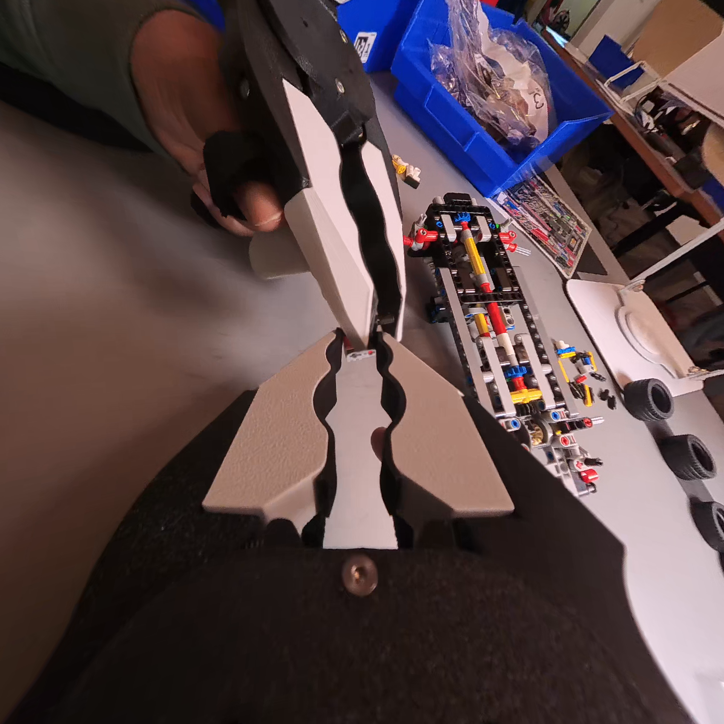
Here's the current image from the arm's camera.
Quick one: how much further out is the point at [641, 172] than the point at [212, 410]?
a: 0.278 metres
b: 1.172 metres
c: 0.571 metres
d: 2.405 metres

b

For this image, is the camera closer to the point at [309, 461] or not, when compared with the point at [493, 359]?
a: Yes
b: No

a

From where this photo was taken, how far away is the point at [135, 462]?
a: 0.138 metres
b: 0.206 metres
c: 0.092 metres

a

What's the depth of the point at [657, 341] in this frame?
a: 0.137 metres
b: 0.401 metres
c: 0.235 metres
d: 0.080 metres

b

